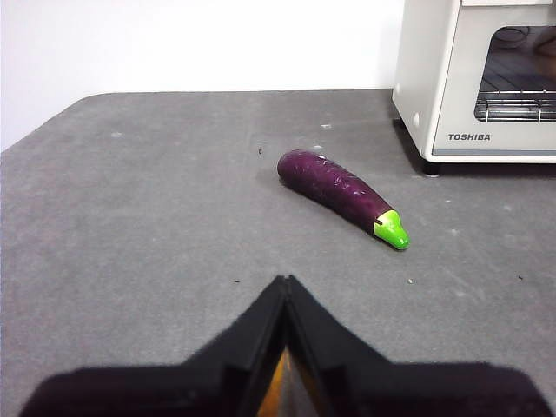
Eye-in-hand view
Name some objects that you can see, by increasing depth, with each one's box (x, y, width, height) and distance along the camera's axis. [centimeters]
white toaster oven: [393, 0, 163, 163], 36.9 cm
purple eggplant: [277, 149, 132, 100], 38.7 cm

